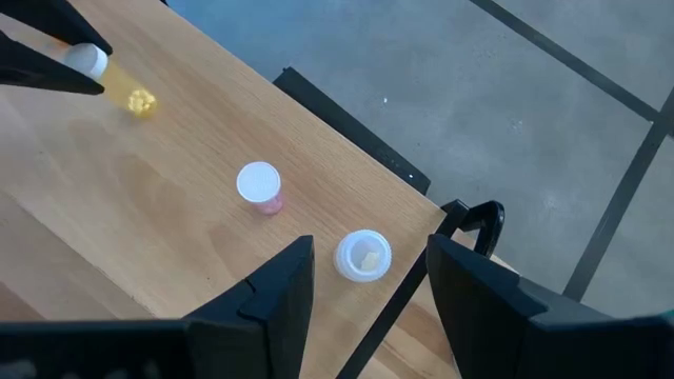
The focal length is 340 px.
(1) How far forward along the tool axis does the pink bottle sit relative to the gripper's fingertips (cm)?
Solution: 10
(2) does the gripper need to shift right to line up with the pink bottle
Solution: No.
